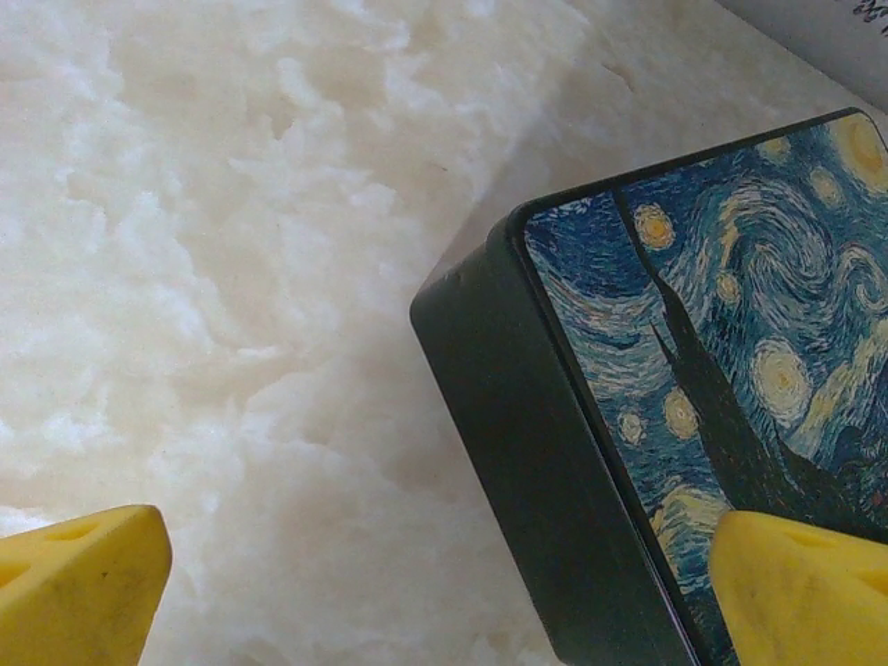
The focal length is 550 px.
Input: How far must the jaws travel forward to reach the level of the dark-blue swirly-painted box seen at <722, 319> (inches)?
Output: 4.1 in
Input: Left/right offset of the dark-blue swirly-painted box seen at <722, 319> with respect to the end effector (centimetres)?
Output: Right by 9.8 cm
